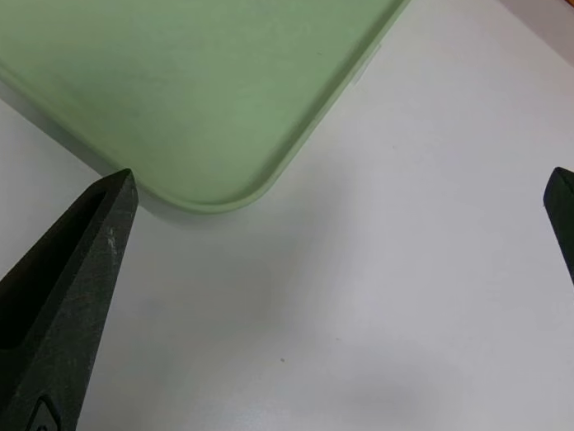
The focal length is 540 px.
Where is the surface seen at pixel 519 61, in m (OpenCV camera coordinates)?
(0.133, -0.088, 0.302)

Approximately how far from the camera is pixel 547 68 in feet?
1.011

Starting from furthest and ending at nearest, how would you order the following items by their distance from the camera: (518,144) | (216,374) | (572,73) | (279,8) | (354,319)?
1. (572,73)
2. (518,144)
3. (279,8)
4. (354,319)
5. (216,374)

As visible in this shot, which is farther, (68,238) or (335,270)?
(335,270)

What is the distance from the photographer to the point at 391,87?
0.268m

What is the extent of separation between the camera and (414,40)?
0.921ft

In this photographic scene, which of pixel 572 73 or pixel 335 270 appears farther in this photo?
pixel 572 73

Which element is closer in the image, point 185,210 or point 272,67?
point 185,210

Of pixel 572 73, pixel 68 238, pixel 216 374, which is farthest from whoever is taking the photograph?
pixel 572 73

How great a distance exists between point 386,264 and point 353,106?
0.254 feet

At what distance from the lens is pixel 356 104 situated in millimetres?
259

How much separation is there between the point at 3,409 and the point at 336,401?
0.567 ft

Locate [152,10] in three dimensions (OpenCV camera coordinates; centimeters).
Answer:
(-5.9, -9.0, 23.5)

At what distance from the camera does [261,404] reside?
20.9 centimetres

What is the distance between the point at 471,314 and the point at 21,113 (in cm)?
21.2

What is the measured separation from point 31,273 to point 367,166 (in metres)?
0.186

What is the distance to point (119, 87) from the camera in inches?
8.71

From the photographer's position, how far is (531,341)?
0.256 m

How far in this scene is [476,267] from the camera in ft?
0.841

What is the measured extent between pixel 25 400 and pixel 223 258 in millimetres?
151

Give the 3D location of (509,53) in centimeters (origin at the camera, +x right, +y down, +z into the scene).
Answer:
(12.7, -9.2, 30.1)

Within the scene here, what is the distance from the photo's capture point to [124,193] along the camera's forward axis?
0.371 feet
